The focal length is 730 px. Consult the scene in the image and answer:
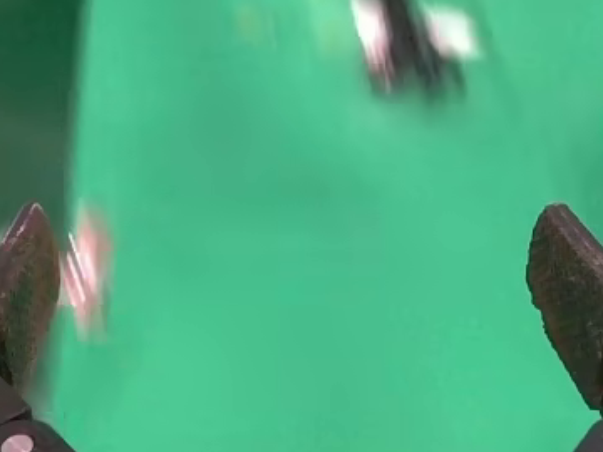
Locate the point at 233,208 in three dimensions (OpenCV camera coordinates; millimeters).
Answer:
(-48, -13, 505)

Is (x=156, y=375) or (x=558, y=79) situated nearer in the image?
(x=156, y=375)

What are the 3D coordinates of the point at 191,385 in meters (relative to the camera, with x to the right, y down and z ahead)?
(-0.065, 0.093, 0.431)

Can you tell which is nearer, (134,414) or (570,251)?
(570,251)

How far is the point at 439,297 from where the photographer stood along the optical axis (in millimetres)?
480

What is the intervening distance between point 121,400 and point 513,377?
0.762 feet

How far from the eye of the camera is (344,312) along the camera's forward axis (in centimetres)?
46.9

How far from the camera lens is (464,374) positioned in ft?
1.484

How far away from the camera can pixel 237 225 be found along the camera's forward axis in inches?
19.63

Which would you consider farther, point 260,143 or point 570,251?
point 260,143

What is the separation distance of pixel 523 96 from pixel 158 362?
357 mm

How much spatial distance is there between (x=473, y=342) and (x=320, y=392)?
0.102m

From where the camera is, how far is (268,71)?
58.9 centimetres

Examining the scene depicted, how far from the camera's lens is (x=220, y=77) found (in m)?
0.581

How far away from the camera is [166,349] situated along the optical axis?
17.38 inches

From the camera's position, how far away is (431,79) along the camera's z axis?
0.595 metres

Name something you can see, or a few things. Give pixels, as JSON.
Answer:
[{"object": "distant cord", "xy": [399, 12]}]

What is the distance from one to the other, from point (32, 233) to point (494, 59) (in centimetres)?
54.9
